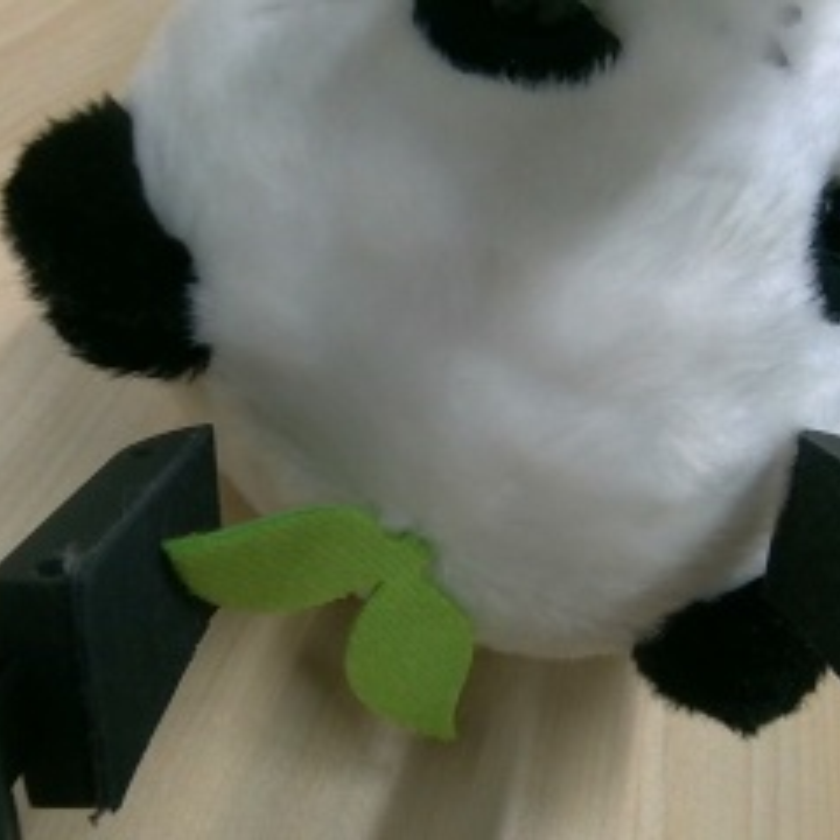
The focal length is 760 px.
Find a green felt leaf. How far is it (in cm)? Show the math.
Location: (411, 638)
Endpoints: (350, 637), (465, 665)
Apparent size = √((465 − 350)² + (665 − 637)²) = 118 px
Actual size ≈ 1.4 cm
Distance = focal length × actual size ÷ apparent size = 760 × 1.4 ÷ 118 = 9.0 cm
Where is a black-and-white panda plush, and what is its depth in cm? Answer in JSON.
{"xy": [530, 246], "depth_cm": 7.1}
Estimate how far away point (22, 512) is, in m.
0.134
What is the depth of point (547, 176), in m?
0.076
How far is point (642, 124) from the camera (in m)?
0.081
